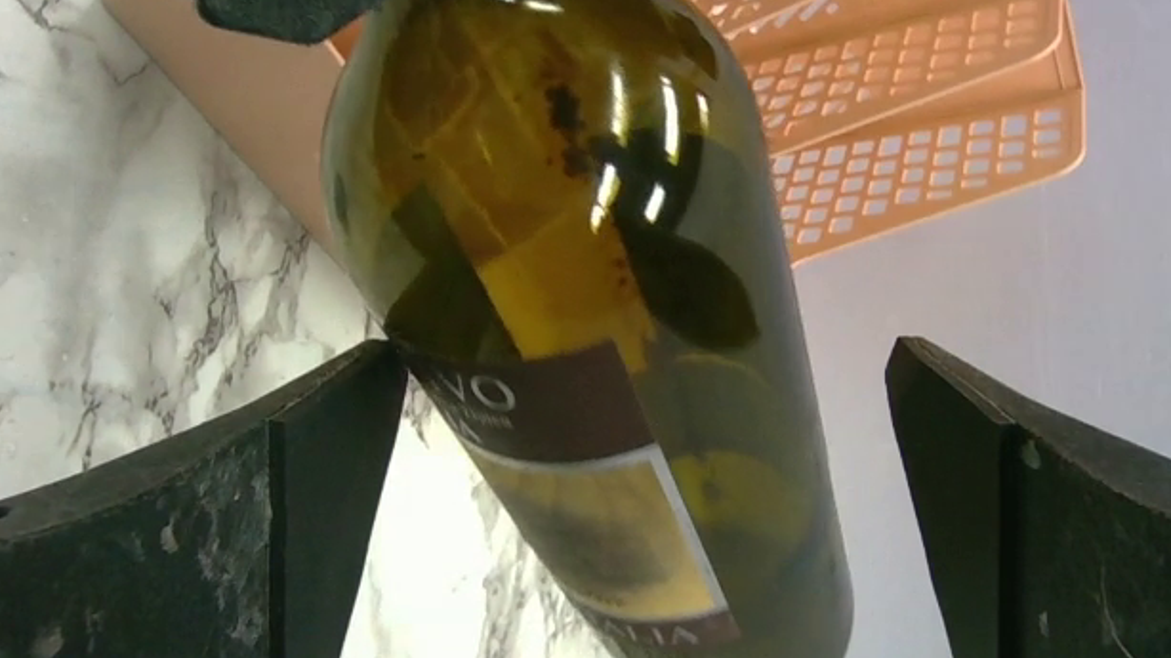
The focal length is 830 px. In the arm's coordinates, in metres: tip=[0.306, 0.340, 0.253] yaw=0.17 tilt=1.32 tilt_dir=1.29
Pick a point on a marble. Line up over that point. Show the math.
Marble: at (123, 294)
Going straight down, the gripper lands at: (647, 352)
Offset right in the picture: about 0.023 m (as if seen from straight overhead; perspective puts the point's pixel left of the landing spot)
Offset up in the picture: about 0.031 m
Picture right, in the arm's axes = (cos(yaw), sin(yaw)) = (cos(0.17), sin(0.17)) = (0.986, 0.169)
Picture up, in the arm's axes = (-sin(yaw), cos(yaw)) = (-0.169, 0.986)
Move = offset right * picture right + offset up * picture up = 0.023 * (0.986, 0.169) + 0.031 * (-0.169, 0.986) = (0.017, 0.034) m
Goal = tip + move = (0.306, 0.340) + (0.017, 0.034) = (0.323, 0.374) m
Length of the move = sqrt(0.017^2 + 0.034^2) = 0.038 m
Lined up before moving (within 0.02 m)? 0.038 >= 0.02, so no
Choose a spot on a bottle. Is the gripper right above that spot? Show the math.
Bottle: at (550, 176)
Going straight down, the gripper lands at: (647, 352)
Offset right in the picture: about -0.044 m
Offset up in the picture: about 0.021 m
Picture right, in the arm's axes = (cos(yaw), sin(yaw)) = (cos(0.17), sin(0.17)) = (0.986, 0.169)
Picture up, in the arm's axes = (-sin(yaw), cos(yaw)) = (-0.169, 0.986)
Move = offset right * picture right + offset up * picture up = -0.044 * (0.986, 0.169) + 0.021 * (-0.169, 0.986) = (-0.047, 0.013) m
Goal = tip + move = (0.306, 0.340) + (-0.047, 0.013) = (0.259, 0.353) m
Length of the move = sqrt((-0.047)^2 + 0.013^2) = 0.049 m
Lined up (within 0.02 m)? 0.049 >= 0.02, so no
